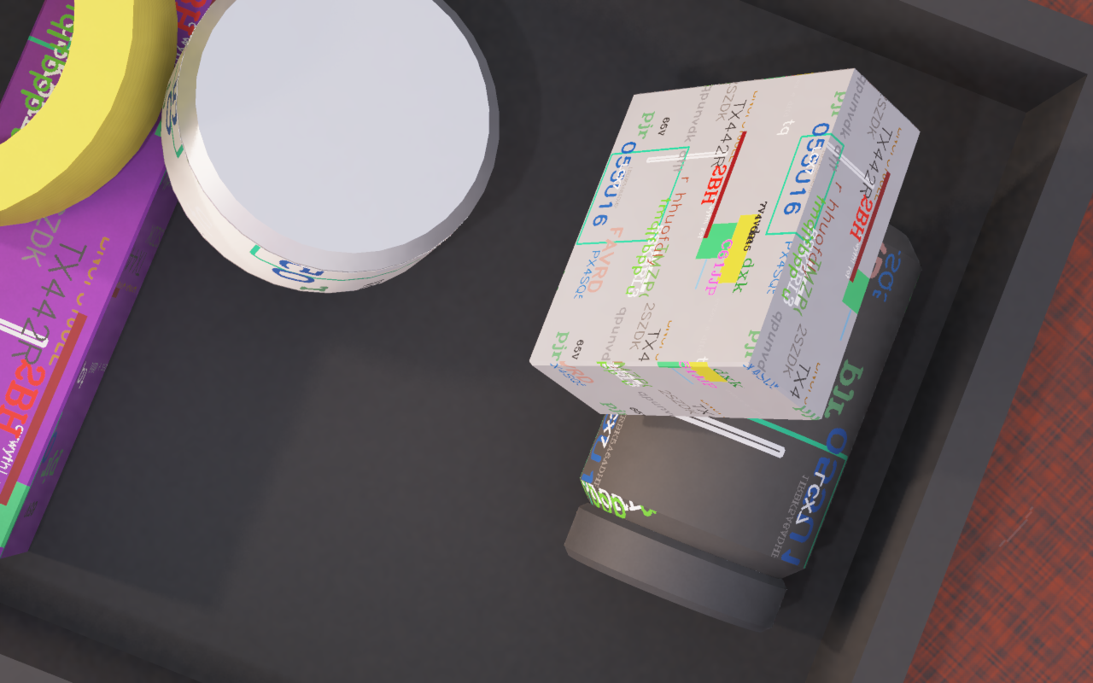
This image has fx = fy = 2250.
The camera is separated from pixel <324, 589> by 63.4 cm.
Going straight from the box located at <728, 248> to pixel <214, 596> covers 19.7 cm.
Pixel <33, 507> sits 61.7 cm from the camera.
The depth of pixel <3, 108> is 60.4 cm.
